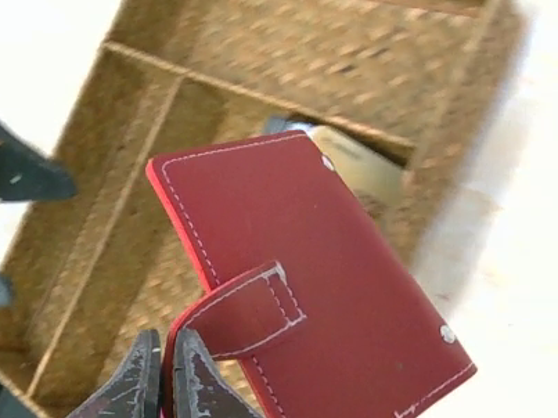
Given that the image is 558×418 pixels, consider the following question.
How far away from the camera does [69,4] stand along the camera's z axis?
556 mm

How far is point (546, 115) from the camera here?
35.9cm

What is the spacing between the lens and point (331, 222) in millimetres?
203

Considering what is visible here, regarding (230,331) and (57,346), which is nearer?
(230,331)

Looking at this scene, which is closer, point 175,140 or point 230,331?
point 230,331

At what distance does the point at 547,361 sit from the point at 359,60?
0.705 feet

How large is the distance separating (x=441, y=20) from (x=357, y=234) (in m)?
0.238

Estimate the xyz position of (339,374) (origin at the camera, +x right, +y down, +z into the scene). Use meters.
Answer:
(0.017, 0.048, 0.175)

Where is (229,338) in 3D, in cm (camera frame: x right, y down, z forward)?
(-1.4, 3.5, 16.0)

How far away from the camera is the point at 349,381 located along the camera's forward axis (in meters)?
0.175

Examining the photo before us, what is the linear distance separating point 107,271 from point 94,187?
9.6cm

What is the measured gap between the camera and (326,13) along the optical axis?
0.433 metres

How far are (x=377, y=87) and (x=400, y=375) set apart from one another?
0.835 ft

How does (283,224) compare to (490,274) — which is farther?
(490,274)

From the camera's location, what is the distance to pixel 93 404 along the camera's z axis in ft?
0.293

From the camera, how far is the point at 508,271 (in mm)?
345

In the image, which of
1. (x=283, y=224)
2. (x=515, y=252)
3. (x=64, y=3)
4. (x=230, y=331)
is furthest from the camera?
(x=64, y=3)

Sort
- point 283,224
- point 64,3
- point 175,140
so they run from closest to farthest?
1. point 283,224
2. point 175,140
3. point 64,3

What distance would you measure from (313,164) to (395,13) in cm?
23.6

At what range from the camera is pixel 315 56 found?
1.404 feet

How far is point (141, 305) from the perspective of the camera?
0.435 metres

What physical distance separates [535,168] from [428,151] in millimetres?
74

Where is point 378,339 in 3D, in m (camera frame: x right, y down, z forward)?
(0.030, 0.040, 0.188)
